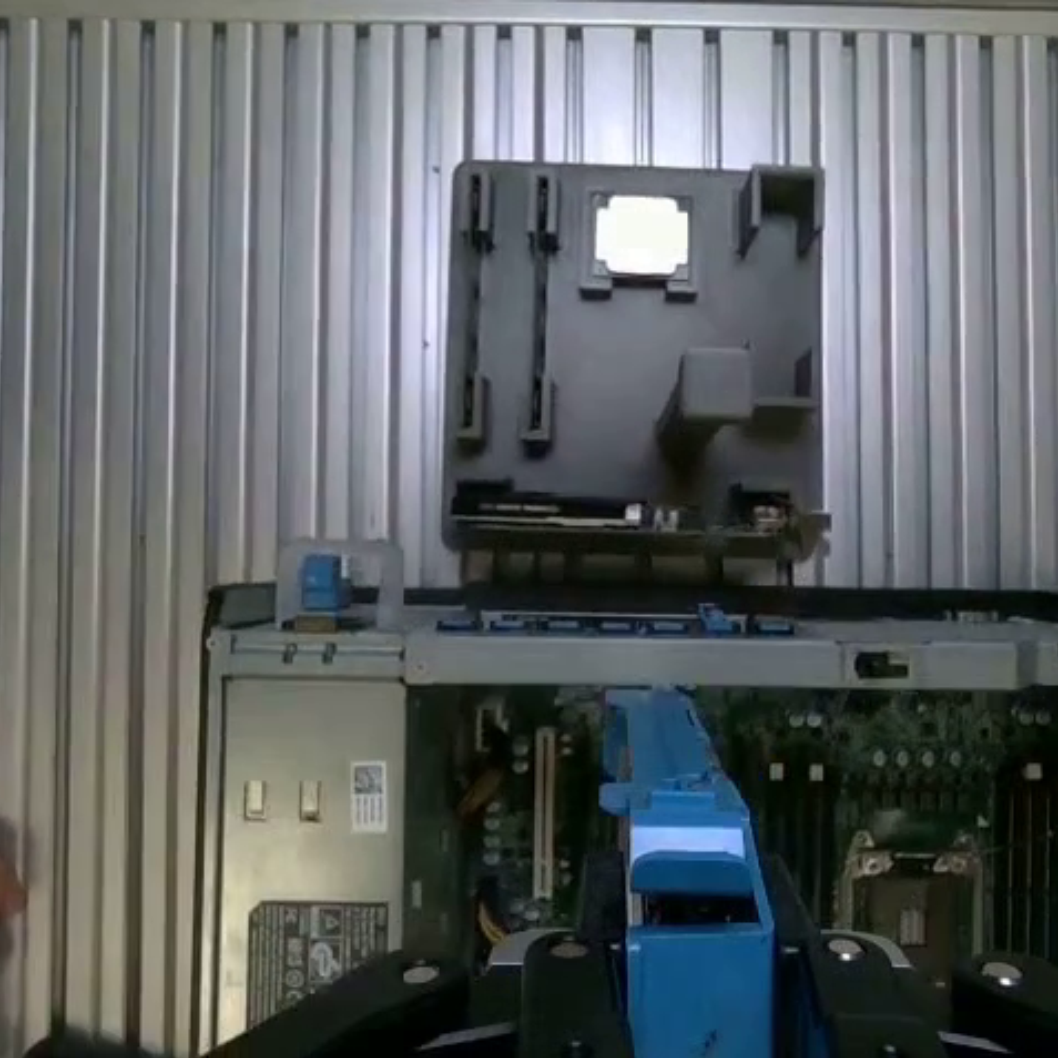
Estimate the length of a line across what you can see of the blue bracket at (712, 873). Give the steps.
Physical span ≈ 1.7 cm
Edges: (629, 884), (759, 868)
Span in the image = √((759 - 629)² + (884 - 868)²) = 131 px
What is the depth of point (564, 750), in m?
0.455
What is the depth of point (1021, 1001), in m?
0.088
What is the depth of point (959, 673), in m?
0.318
